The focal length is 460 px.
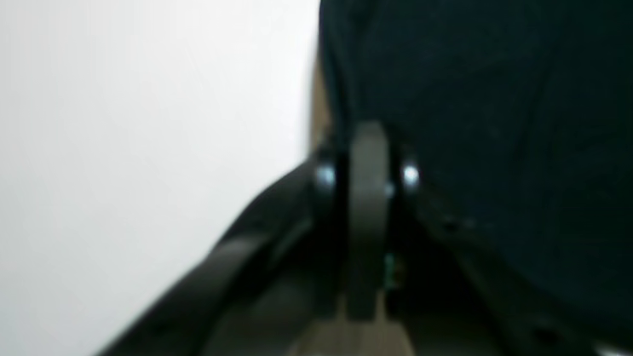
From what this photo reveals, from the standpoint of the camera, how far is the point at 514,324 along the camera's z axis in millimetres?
62

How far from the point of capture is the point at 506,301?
0.217 ft

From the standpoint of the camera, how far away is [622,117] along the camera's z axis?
162 mm

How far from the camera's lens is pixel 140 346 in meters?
0.060

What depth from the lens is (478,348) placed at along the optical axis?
6.7 cm

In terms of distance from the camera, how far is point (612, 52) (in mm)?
166
